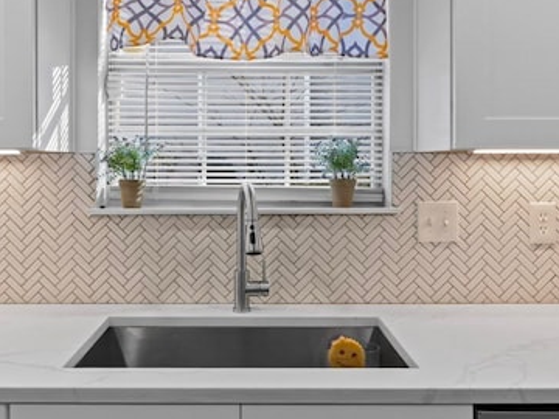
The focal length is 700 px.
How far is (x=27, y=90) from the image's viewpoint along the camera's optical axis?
170 cm

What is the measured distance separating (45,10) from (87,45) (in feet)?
0.94

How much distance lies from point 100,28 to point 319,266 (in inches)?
38.6

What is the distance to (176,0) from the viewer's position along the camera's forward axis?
2.11 meters

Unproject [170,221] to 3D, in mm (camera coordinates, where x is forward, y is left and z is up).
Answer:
(2122, 332, -35)

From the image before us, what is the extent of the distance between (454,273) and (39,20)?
1.38 meters

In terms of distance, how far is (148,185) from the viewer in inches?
86.9

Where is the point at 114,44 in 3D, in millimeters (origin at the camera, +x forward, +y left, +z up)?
(2088, 500, 500)

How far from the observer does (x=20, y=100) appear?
1698 mm

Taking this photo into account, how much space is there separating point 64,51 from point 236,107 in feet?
1.82

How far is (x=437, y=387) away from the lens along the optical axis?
137cm

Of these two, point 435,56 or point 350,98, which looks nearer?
point 435,56

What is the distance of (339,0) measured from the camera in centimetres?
214

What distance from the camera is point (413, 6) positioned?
211 cm

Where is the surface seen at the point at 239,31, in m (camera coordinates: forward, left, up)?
(2.13, 0.12, 0.54)

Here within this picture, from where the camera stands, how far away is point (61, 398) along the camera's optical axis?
134cm

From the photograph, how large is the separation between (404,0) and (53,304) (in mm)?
1401

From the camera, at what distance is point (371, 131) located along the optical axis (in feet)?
7.39

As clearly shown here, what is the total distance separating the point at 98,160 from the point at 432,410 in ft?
4.06
